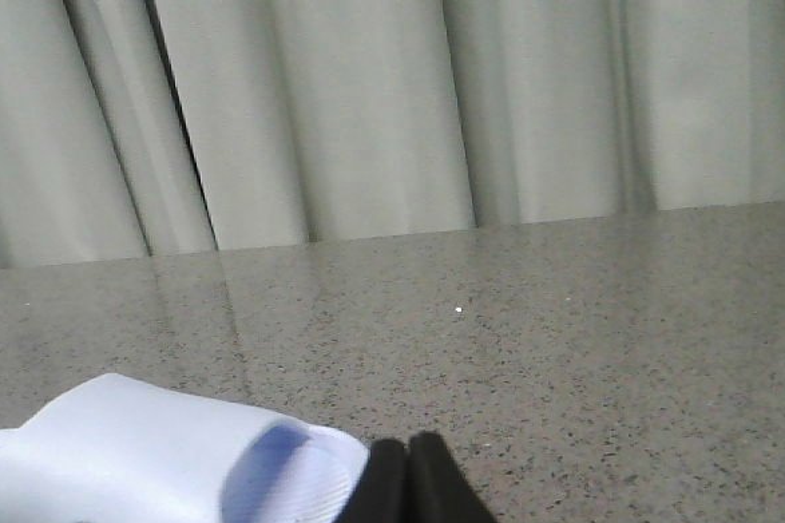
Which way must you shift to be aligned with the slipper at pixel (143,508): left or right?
Easy: left.
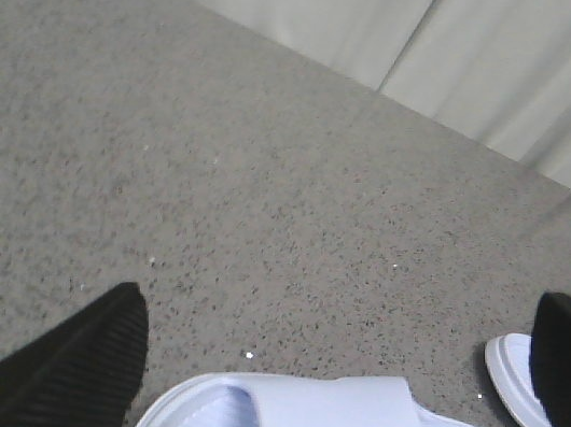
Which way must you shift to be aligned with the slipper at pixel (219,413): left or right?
Easy: left.
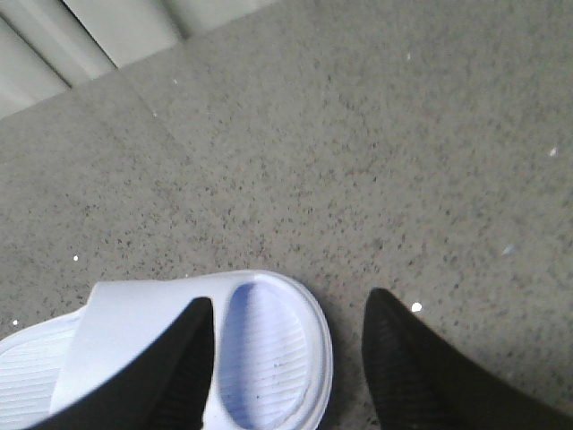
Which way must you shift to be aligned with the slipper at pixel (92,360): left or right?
Easy: left.
